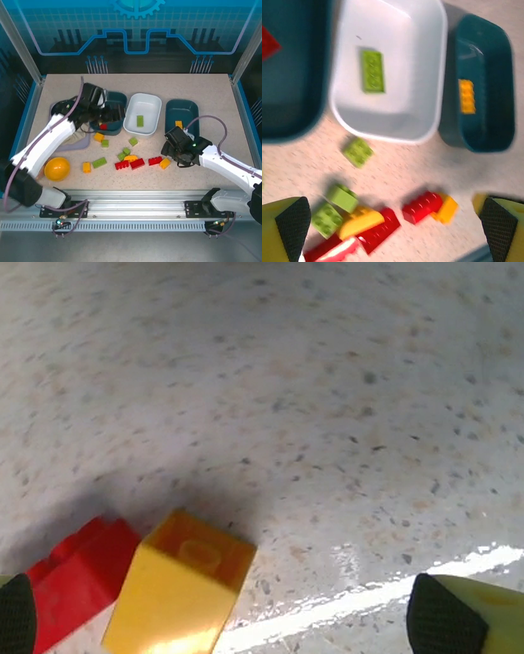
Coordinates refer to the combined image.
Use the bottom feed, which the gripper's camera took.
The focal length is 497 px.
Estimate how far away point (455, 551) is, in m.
0.149
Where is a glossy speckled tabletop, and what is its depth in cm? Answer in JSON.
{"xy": [377, 425], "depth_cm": 15.0}
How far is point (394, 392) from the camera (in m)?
0.147
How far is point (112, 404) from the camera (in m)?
0.171
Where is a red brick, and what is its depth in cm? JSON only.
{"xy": [80, 580], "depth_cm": 14.8}
